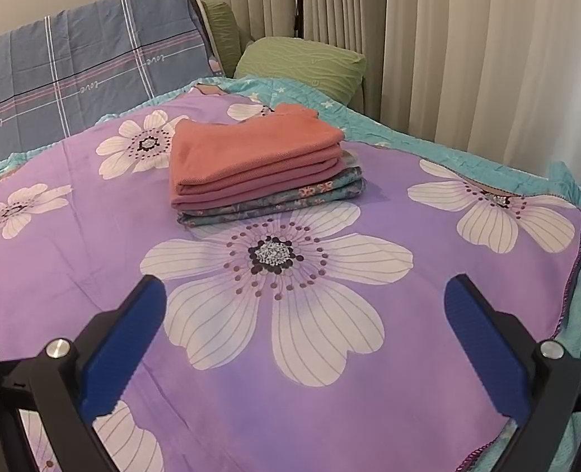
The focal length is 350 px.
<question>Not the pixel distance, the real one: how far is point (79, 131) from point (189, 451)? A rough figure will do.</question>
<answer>1.04 meters.</answer>
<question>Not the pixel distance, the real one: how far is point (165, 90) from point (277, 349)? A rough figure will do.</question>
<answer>1.03 meters.</answer>
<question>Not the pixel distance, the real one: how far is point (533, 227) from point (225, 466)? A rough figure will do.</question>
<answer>0.38 meters.</answer>
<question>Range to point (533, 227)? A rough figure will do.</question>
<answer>0.33 meters.</answer>
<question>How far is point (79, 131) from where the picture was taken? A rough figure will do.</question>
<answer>0.91 meters.</answer>
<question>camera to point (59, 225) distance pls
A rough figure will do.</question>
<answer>0.40 meters.</answer>
